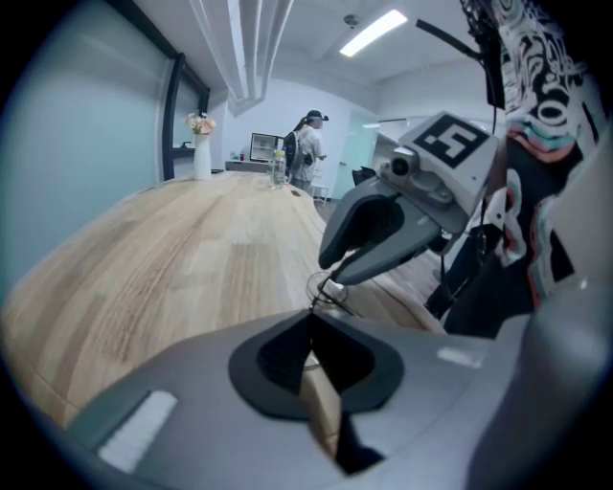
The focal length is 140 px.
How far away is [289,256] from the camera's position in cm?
22.7

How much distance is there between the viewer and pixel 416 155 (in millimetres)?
100

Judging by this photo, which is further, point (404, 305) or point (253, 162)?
point (253, 162)

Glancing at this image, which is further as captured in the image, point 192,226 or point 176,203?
point 176,203

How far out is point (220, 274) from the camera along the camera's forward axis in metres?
0.17

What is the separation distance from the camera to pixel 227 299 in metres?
0.14

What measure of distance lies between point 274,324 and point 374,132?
4587 mm

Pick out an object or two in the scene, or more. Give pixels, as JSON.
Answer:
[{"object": "long wooden table", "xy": [163, 259]}]

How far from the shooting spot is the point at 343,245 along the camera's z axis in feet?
0.48

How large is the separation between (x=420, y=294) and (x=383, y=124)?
13.620 ft

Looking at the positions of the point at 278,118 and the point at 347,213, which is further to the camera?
the point at 278,118

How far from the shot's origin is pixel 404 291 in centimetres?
20.0

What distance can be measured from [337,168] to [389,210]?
12.202 ft

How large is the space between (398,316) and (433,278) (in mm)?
2042

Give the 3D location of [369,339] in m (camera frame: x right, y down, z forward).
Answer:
(0.029, 0.048, 0.058)

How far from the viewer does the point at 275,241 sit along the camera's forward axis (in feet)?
0.85

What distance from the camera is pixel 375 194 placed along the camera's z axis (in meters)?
0.14

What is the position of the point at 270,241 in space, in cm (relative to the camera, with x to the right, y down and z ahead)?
(-6.9, 0.5, 25.5)
